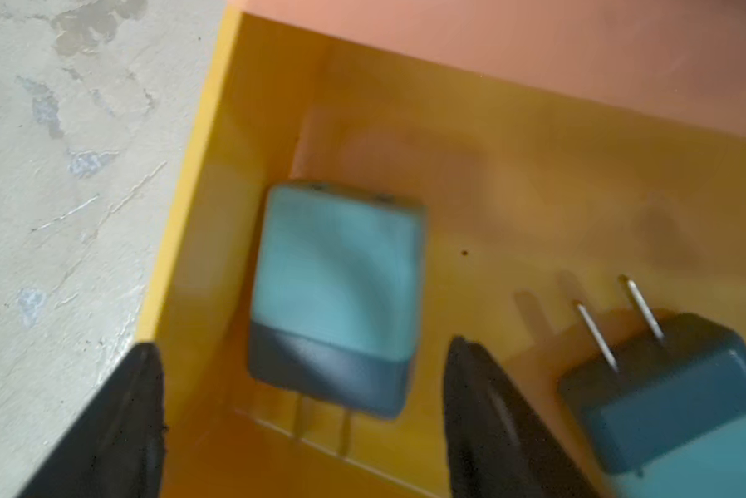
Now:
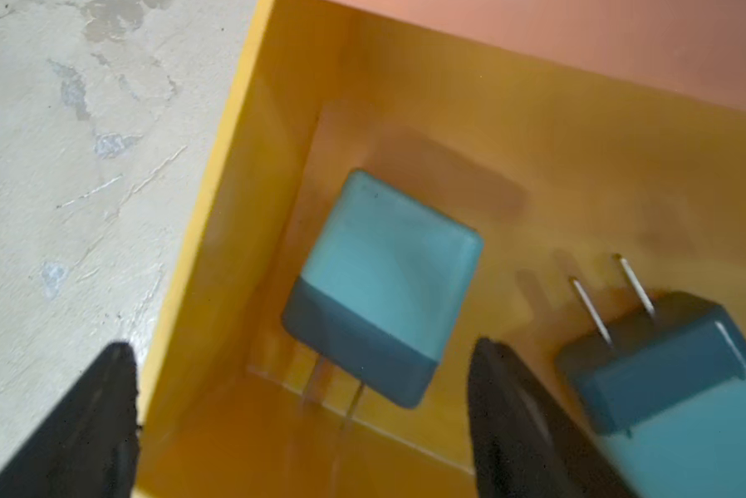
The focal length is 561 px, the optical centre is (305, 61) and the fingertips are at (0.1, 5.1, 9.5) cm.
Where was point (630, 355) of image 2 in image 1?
[641, 388]
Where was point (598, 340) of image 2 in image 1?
[603, 367]
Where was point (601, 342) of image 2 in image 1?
[607, 370]
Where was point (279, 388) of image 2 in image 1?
[266, 429]
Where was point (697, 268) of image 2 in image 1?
[699, 284]
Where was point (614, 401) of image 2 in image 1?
[623, 438]
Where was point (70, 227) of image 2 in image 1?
[46, 251]
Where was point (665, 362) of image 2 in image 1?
[678, 395]
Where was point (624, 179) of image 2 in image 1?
[621, 191]
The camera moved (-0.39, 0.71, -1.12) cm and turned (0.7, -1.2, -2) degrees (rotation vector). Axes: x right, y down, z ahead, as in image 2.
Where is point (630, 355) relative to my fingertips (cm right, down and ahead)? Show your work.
Match in image 1: (641, 388)
Lens distortion: small
With the camera's turn undone = (641, 388) rotated by (-0.7, 1.2, 2) degrees = (648, 414)
Parallax in y = 414 - 355 = 59 px
Pixels from centre = 414 - 61 = 353 px
Depth = (focal length · move down - pixels from centre · move ahead) / parallax = (561 · 0.71 - 353 · (-1.12)) / 59 = (398.31 - (-395.36)) / 59 = 793.67 / 59 = 13.5 cm
Right of the camera ≈ 7.9 cm
Down from the camera ≈ 6.6 cm
From the fingertips = (right, down, depth) - fingertips = (7.9, 6.6, 13.5) - (0.1, 5.1, 9.5) = (7.8, 1.5, 4.0) cm
Is that point where the fingertips would close? no
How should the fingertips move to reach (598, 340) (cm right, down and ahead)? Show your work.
Match in image 1: (603, 367)
Lens distortion: small
With the camera's turn undone = (603, 367) rotated by (-0.7, 1.2, 2) degrees = (609, 390)
Parallax in y = 390 - 340 = 50 px
Pixels from centre = 390 - 61 = 329 px
Depth = (focal length · move down - pixels from centre · move ahead) / parallax = (561 · 0.71 - 329 · (-1.12)) / 50 = (398.31 - (-368.48)) / 50 = 766.79 / 50 = 15.3 cm
Right of the camera ≈ 8.0 cm
Down from the camera ≈ 7.1 cm
From the fingertips = (right, down, depth) - fingertips = (8.0, 7.1, 15.3) - (0.1, 5.1, 9.5) = (7.9, 2.0, 5.8) cm
Is that point where the fingertips would close? no
